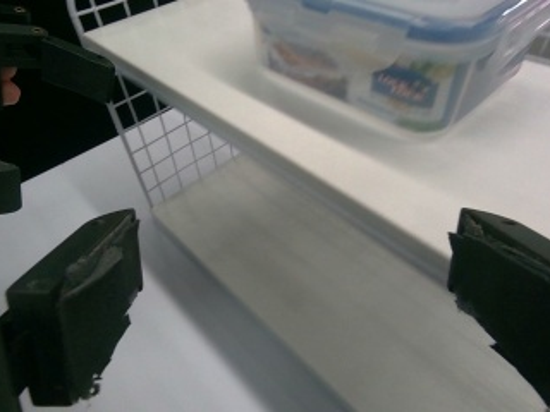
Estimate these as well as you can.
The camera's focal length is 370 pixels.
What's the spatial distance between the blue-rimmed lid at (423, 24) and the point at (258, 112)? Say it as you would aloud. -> Eight centimetres
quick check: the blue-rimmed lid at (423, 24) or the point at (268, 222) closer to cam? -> The blue-rimmed lid at (423, 24)
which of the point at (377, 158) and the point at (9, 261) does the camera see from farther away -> The point at (9, 261)
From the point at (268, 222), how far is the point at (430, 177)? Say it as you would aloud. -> Twenty-five centimetres
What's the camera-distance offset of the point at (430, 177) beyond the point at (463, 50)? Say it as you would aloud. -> Two centimetres
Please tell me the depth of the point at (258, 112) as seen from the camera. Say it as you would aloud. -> Eighteen centimetres
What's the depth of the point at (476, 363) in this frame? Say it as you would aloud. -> Twenty-eight centimetres
